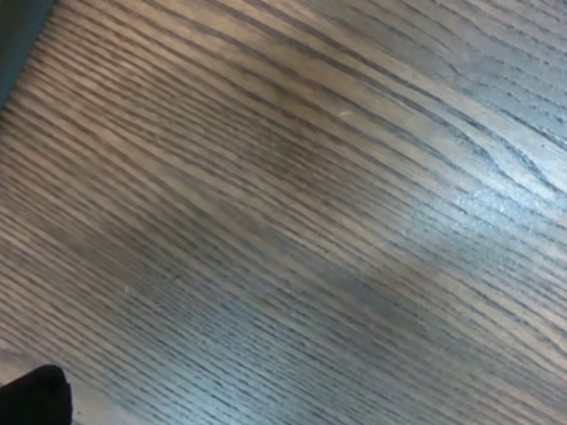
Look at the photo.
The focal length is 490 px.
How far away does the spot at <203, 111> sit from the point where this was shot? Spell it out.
seventeen centimetres

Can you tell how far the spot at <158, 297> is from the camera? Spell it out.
eighteen centimetres

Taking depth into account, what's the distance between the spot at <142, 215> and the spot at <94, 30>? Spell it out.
seven centimetres

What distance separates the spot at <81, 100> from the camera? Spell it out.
eighteen centimetres

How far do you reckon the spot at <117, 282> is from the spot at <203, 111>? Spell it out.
seven centimetres

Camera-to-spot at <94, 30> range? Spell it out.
eighteen centimetres

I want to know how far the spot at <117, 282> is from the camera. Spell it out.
nineteen centimetres

